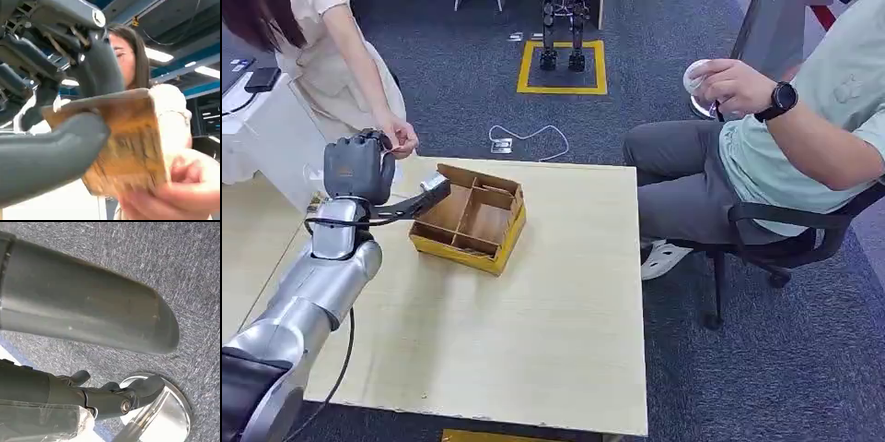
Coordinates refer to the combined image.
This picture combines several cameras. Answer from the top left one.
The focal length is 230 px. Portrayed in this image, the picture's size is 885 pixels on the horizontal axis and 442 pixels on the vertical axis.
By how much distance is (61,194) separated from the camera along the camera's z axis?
0.407 m

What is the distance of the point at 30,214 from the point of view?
366 millimetres

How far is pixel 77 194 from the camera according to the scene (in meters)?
0.425

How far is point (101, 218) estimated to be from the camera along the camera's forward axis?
0.443 meters

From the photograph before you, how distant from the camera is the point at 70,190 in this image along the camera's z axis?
0.419m
